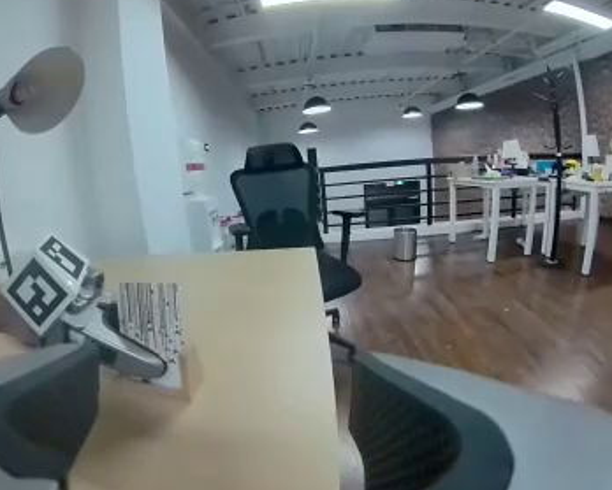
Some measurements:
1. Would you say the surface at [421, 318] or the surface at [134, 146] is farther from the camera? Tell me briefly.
The surface at [421, 318] sits farther back.
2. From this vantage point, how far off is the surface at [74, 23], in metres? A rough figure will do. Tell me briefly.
I'd say 0.7 m.
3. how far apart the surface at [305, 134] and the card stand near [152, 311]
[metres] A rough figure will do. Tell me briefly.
Roughly 4.7 m in a straight line.
